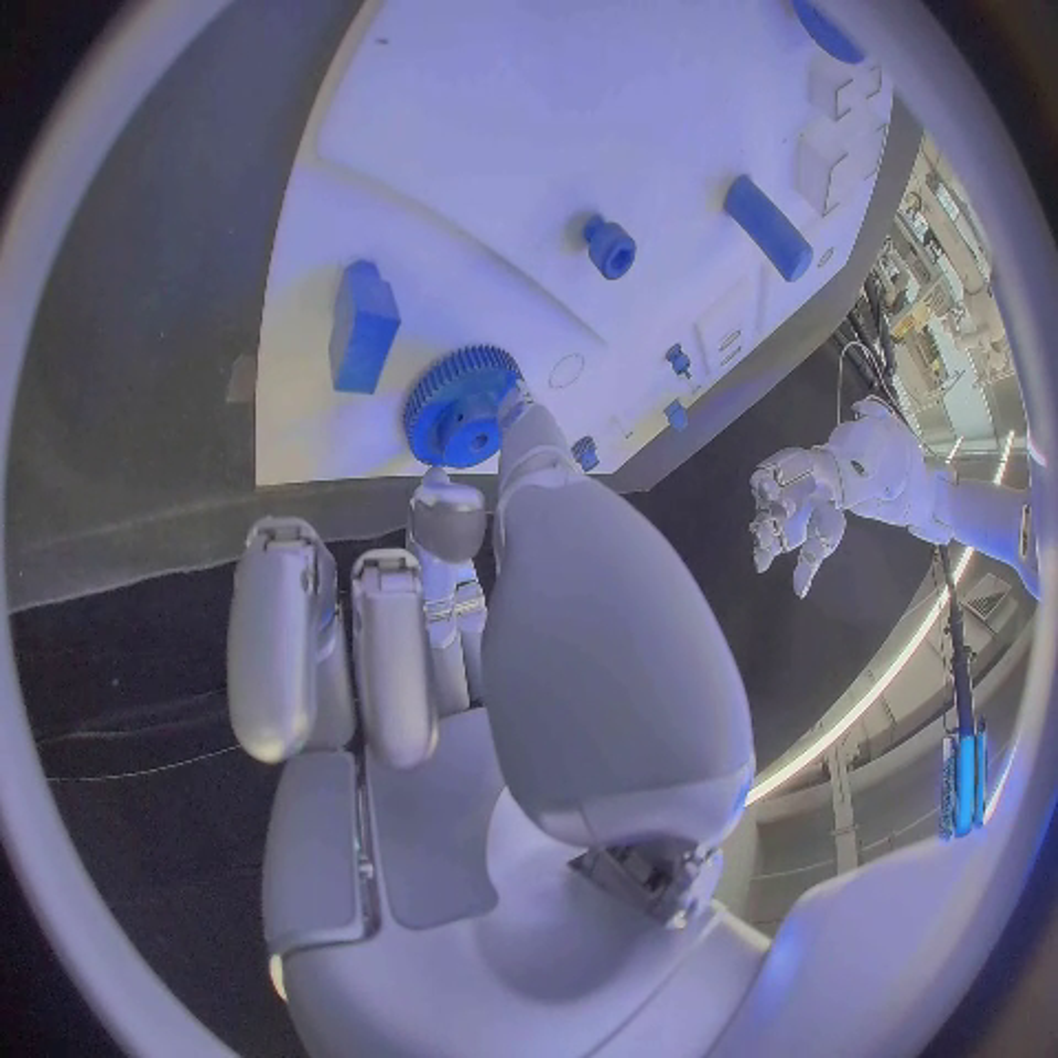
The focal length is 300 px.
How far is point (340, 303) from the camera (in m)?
0.07
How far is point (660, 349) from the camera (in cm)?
18.2
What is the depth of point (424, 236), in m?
0.07
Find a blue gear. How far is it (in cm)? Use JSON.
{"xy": [450, 417], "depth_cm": 11.9}
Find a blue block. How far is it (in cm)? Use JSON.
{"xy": [364, 309], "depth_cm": 5.6}
